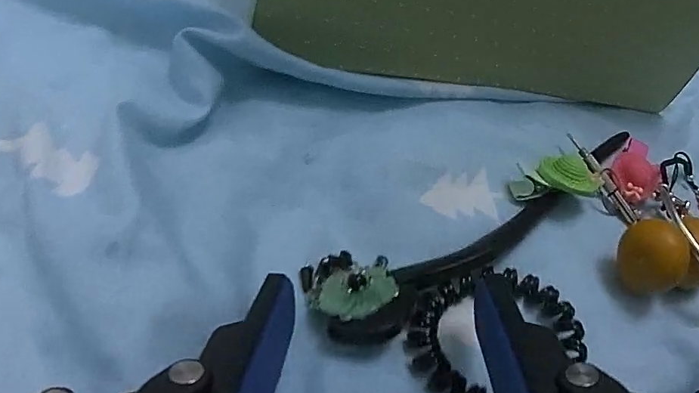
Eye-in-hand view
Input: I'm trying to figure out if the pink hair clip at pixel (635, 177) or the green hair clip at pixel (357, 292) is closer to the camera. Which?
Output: The green hair clip
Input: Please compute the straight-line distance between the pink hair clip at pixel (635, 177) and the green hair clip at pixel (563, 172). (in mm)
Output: 49 mm
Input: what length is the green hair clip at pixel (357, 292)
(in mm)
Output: 23 mm
